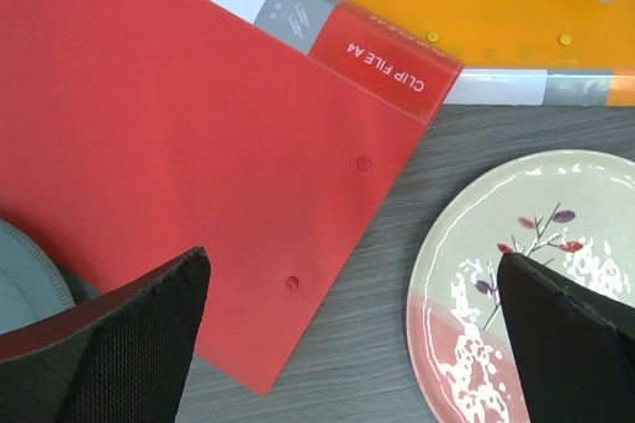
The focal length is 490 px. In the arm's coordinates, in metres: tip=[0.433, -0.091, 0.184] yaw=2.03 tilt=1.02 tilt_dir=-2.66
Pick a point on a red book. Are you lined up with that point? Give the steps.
Red book: at (179, 95)
Spot straight below the gripper: (370, 265)
Offset right in the picture ≈ -0.123 m
Offset up in the picture ≈ 0.110 m
Picture right, in the arm's axes = (cos(yaw), sin(yaw)) = (cos(2.03), sin(2.03)) = (-0.443, 0.896)
Picture up, in the arm's axes = (-sin(yaw), cos(yaw)) = (-0.896, -0.443)
Move = offset right × picture right + offset up × picture up = -0.123 × (-0.443, 0.896) + 0.110 × (-0.896, -0.443) = (-0.044, -0.159) m
Goal = tip + move = (0.433, -0.091) + (-0.044, -0.159) = (0.389, -0.250) m
Length of the move = √((-0.044)² + (-0.159)²) = 0.165 m
Lined up (within 0.02 m)? 0.165 ≥ 0.02, so no
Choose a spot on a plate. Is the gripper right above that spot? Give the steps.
Plate: at (596, 216)
Spot straight below the gripper: (370, 265)
Offset right in the picture ≈ 0.144 m
Offset up in the picture ≈ 0.030 m
Picture right, in the arm's axes = (cos(yaw), sin(yaw)) = (cos(2.03), sin(2.03)) = (-0.443, 0.896)
Picture up, in the arm's axes = (-sin(yaw), cos(yaw)) = (-0.896, -0.443)
Move = offset right × picture right + offset up × picture up = 0.144 × (-0.443, 0.896) + 0.030 × (-0.896, -0.443) = (-0.091, 0.116) m
Goal = tip + move = (0.433, -0.091) + (-0.091, 0.116) = (0.342, 0.025) m
Length of the move = √((-0.091)² + 0.116²) = 0.147 m
Lined up (within 0.02 m)? 0.147 ≥ 0.02, so no
